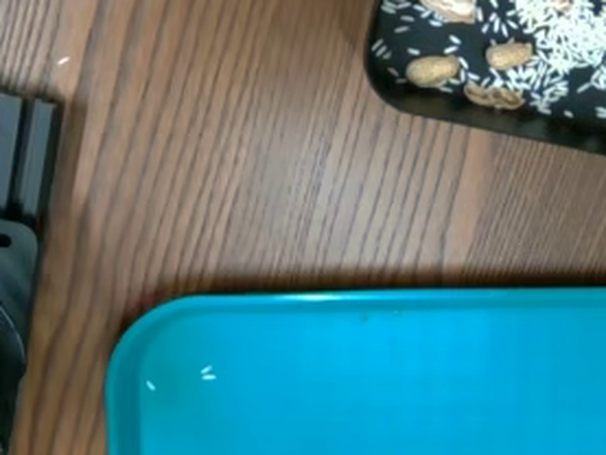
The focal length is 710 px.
Depth estimate for the surface at (561, 333), please. Use a full sentence.
The distance between the camera and the surface at (561, 333) comes out to 14.6 inches.
Distance from the surface at (453, 351) to the surface at (561, 333)? Use a full sentence.
Going straight from the surface at (561, 333) to the surface at (453, 351) covers 2.3 inches.
Range to the surface at (252, 31)? Use a full sentence.
The surface at (252, 31) appears at a camera distance of 12.7 inches.
Checking: how far is the surface at (267, 421) from my camera right now? Use a full sentence.
The surface at (267, 421) appears at a camera distance of 14.8 inches.
Range to the surface at (333, 224)? Use a full sentence.
The range from the camera to the surface at (333, 224) is 13.8 inches.
The surface at (412, 202) — depth? Use a full sentence.
The range from the camera to the surface at (412, 202) is 13.8 inches.
Determine the distance from the surface at (333, 224) to the surface at (502, 165). Use a full sentence.
The straight-line distance between the surface at (333, 224) and the surface at (502, 165) is 3.5 inches.
